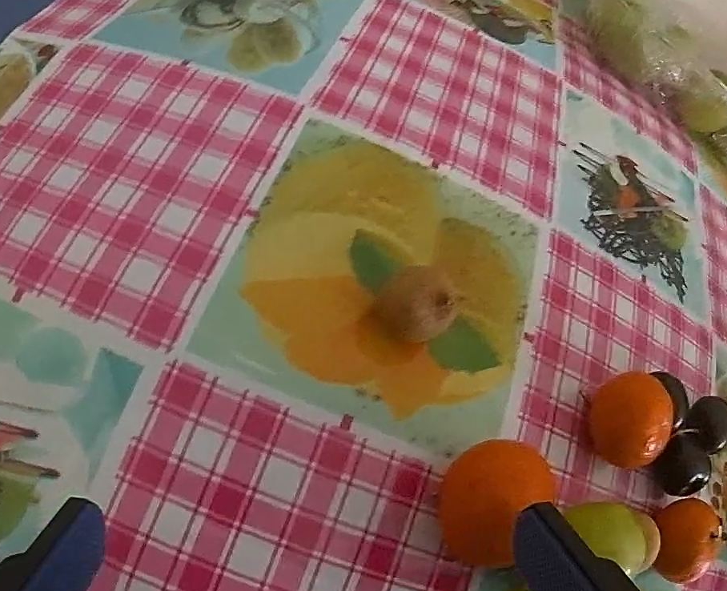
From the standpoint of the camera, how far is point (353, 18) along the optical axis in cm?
24.2

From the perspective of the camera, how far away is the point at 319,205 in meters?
0.19

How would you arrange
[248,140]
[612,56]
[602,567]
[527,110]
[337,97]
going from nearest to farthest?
[602,567], [248,140], [337,97], [527,110], [612,56]

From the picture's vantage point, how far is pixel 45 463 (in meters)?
0.12

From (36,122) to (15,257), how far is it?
0.226 ft

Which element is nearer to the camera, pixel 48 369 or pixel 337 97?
pixel 48 369

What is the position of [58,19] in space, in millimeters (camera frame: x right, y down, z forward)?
(-155, -156, 197)

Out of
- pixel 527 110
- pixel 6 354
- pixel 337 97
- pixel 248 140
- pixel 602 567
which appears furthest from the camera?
pixel 527 110

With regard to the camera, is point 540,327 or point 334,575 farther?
point 540,327

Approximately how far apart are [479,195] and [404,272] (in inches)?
2.84

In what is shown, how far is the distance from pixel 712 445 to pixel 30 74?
36.5cm

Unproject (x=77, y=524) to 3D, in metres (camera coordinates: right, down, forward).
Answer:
(-0.056, 0.045, 0.078)

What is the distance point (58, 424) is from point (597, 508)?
0.17 metres

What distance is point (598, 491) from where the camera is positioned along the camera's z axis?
0.560ft

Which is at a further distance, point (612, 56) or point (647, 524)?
point (612, 56)

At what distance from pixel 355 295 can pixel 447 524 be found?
8.4 centimetres

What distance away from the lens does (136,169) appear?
0.17 metres

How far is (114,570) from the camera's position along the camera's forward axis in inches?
4.49

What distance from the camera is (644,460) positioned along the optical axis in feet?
0.52

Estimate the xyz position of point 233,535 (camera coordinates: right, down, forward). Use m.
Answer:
(-0.038, 0.071, 0.130)

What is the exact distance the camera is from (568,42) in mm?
305

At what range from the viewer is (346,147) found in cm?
20.0

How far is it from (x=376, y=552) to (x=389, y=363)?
0.208ft
